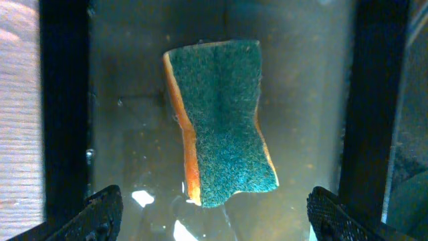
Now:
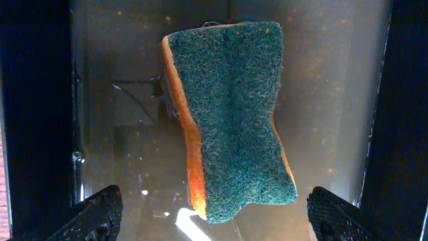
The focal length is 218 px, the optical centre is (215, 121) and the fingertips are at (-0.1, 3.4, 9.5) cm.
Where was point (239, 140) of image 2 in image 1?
[228, 137]
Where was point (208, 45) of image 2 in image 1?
[201, 59]
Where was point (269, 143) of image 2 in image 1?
[252, 139]
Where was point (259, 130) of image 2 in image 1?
[244, 128]
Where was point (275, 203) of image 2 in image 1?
[258, 191]
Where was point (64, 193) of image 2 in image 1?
[81, 183]
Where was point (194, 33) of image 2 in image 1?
[190, 49]
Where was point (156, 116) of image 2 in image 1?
[158, 120]
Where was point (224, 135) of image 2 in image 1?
[215, 132]
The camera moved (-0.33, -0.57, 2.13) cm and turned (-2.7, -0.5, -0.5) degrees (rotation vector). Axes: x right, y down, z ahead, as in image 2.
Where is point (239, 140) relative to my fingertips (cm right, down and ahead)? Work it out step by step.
In image 1: (228, 137)
Lens distortion: small
Without the rotation = (228, 137) rotated by (2.7, 0.5, 0.5) degrees = (230, 127)
Parallax in y = 127 - 140 = -13 px
Pixels from centre = 127 - 121 = 6 px
Depth = (focal length × move down - pixels from centre × move ahead) / parallax = (218 × (-0.57) - 6 × 2.13) / (-13) = (-124.26 - 12.78) / (-13) = -137.04 / (-13) = 10.5 cm
Right of the camera = (x - centre x) × depth / focal length = (239 - 215) × 10.5 / 218 = 1.2 cm
Down from the camera = (y - centre y) × depth / focal length = (140 - 121) × 10.5 / 218 = 0.9 cm
Offset = (right, down, depth) - fingertips = (1.2, 0.9, 10.5) - (-0.1, 3.4, 9.5) = (1.3, -2.5, 1.0) cm
Would the fingertips close on that exact spot? no
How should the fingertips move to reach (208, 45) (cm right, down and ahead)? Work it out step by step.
In image 1: (201, 59)
Lens distortion: small
Without the rotation = (201, 59) rotated by (2.7, 0.5, 0.5) degrees = (203, 48)
Parallax in x = 203 - 208 = -5 px, too small to triangulate
Depth ≈ 9.2 cm
Right of the camera = (x - centre x) × depth / focal length = (208 - 215) × 9.2 / 218 = -0.3 cm
Down from the camera = (y - centre y) × depth / focal length = (45 - 121) × 9.2 / 218 = -3.2 cm
Offset = (right, down, depth) - fingertips = (-0.3, -3.2, 9.2) - (-0.1, 3.4, 9.5) = (-0.2, -6.6, -0.3) cm
Would the fingertips close on that exact spot? no
